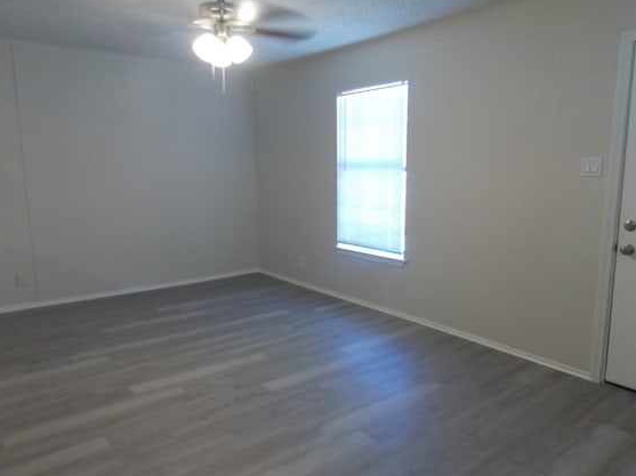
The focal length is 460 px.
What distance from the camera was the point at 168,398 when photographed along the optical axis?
2808 millimetres

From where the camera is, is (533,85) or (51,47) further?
(51,47)

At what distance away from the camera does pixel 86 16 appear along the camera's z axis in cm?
354

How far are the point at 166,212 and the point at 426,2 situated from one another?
11.7 ft

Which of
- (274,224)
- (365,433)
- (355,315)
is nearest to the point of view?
(365,433)

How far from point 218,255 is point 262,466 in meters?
3.89

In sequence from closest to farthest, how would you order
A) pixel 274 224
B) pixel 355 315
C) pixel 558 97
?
pixel 558 97 < pixel 355 315 < pixel 274 224

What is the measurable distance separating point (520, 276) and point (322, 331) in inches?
64.0

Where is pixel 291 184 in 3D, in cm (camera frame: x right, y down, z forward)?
(-31, -63, 546)

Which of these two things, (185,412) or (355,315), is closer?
(185,412)

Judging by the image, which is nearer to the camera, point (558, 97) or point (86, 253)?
point (558, 97)

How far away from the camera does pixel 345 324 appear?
4.07m

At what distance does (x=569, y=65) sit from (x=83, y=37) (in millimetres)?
3951

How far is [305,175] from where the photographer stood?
5243 mm

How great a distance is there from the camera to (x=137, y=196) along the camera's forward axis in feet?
16.9

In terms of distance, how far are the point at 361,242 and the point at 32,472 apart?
10.7 ft

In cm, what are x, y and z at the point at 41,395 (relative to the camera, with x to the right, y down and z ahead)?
(-171, 98, 286)

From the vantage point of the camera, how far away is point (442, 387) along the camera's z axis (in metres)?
2.90

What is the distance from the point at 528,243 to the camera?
10.7 ft

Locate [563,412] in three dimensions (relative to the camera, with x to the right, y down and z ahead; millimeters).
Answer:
(1400, 997, 2597)

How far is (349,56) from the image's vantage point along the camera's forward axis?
447 centimetres

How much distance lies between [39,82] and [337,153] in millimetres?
2962

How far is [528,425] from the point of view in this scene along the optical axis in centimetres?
247
